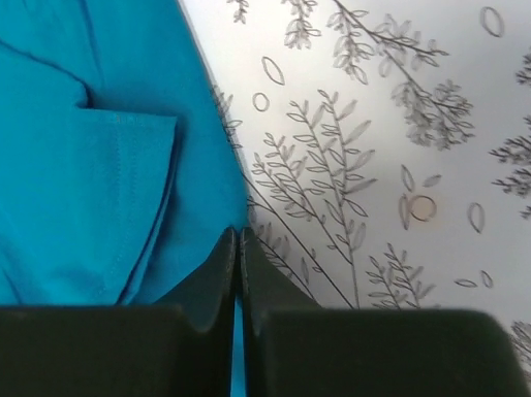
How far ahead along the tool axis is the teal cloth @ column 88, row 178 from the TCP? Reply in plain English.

4.0 cm in the pointing direction.

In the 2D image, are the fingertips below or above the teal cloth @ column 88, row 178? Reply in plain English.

In the 2D image, the fingertips are below the teal cloth @ column 88, row 178.

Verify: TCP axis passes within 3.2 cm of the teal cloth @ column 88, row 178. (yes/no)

No.

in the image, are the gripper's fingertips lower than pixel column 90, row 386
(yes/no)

No.

